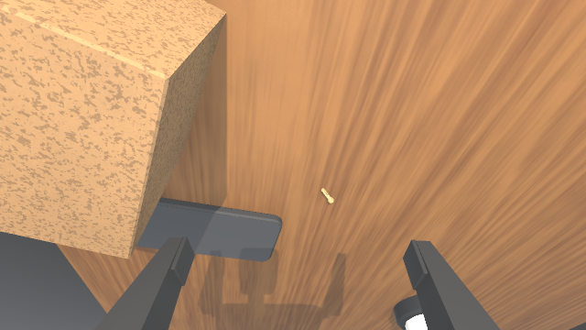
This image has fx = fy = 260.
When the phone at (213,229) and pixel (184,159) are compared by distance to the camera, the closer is pixel (184,159).
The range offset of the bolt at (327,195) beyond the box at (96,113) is 0.142 meters.
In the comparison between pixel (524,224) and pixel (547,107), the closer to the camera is pixel (547,107).
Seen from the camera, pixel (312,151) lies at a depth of 0.193 meters.
